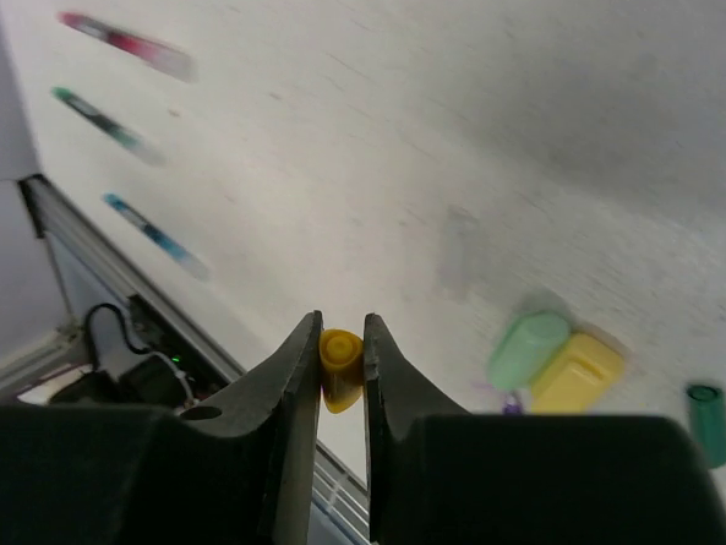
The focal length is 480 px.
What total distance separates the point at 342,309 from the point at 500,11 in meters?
0.188

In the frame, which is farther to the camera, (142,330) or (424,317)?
(142,330)

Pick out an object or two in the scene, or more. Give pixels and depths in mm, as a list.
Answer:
- yellow cap (339, 370): 123 mm

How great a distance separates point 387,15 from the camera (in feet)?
0.624

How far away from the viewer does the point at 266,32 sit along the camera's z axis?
0.770 ft

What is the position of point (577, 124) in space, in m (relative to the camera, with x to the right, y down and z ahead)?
(0.074, -0.051, 0.164)

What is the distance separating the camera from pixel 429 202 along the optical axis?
22.0cm

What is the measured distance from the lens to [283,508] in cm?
7.2

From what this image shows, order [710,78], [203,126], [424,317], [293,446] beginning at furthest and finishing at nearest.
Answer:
[203,126] > [424,317] > [710,78] > [293,446]

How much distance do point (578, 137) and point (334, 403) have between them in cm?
12.2

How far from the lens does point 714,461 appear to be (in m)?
0.179

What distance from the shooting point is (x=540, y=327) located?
0.667 ft

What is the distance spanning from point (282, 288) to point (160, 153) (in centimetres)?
13.8

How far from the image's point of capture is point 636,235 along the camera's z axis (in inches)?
6.64

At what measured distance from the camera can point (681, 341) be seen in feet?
0.576

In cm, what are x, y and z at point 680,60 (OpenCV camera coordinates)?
(9.3, -6.2, 13.8)

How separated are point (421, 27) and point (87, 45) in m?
0.291

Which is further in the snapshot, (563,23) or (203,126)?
(203,126)
